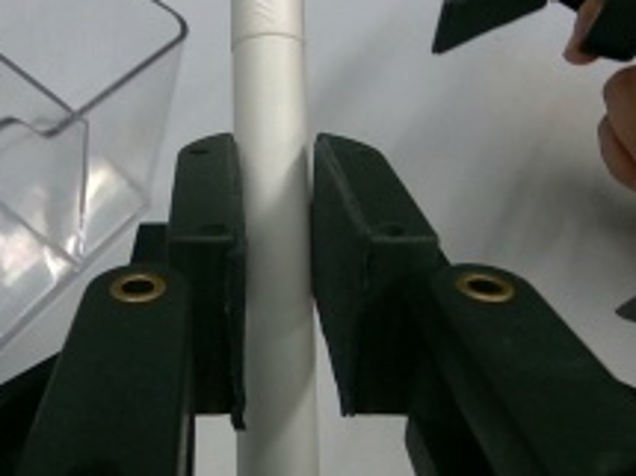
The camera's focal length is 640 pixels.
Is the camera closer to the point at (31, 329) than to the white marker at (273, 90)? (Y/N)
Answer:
N
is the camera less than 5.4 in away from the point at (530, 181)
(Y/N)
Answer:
N
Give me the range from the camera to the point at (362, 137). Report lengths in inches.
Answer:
11.6 in.
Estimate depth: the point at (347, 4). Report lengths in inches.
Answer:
I'd say 13.5 in.
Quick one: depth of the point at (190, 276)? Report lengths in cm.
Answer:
The depth is 7.3 cm.
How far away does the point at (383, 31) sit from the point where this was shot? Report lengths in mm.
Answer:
The depth is 340 mm.
